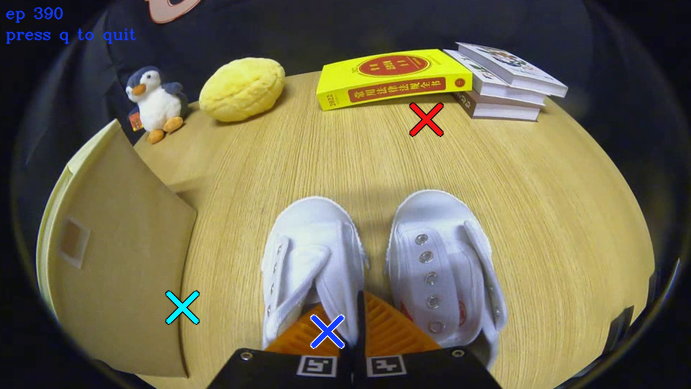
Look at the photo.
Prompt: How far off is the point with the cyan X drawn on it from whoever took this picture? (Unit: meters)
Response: 0.183m

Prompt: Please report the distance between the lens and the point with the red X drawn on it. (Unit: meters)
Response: 0.319m

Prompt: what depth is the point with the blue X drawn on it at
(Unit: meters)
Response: 0.097m

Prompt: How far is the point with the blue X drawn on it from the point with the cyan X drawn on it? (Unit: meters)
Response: 0.204m

